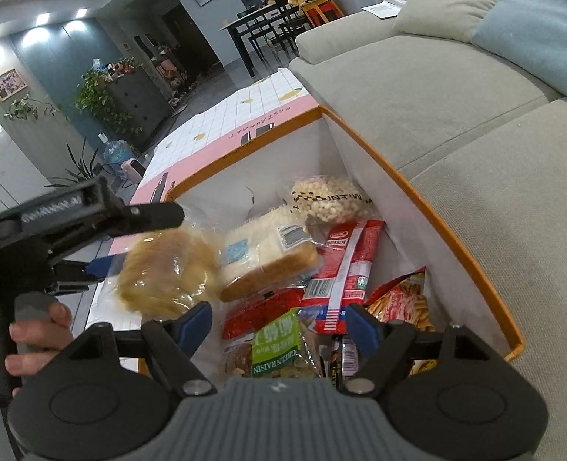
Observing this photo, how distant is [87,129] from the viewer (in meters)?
2.037

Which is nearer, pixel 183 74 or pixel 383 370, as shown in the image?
pixel 383 370

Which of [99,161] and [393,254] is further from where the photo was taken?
[99,161]

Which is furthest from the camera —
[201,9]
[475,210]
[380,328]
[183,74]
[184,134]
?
[183,74]

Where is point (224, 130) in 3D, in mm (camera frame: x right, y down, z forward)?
(-158, -270, 702)

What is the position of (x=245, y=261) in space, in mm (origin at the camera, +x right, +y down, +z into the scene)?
(-36, 30, 258)

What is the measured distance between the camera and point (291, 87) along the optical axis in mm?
708

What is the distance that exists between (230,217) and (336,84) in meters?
0.458

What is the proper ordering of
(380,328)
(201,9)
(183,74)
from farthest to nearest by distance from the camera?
(183,74), (201,9), (380,328)

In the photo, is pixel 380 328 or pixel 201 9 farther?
pixel 201 9

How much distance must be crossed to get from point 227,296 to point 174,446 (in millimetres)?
224

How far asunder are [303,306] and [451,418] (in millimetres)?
190

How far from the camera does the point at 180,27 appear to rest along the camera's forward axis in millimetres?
3796

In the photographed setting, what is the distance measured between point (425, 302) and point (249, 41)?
3.835 metres

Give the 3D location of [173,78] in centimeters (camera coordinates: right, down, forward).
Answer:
(-191.7, -268.8, 405.5)

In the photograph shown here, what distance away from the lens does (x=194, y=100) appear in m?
3.296

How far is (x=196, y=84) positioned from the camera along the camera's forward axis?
165.64 inches

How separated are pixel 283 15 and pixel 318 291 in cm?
330.6

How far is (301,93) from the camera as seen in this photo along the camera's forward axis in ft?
2.100

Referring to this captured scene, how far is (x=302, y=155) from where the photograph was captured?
297 millimetres

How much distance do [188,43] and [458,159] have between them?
547.1cm

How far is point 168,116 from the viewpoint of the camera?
3282 mm

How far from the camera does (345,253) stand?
0.807ft
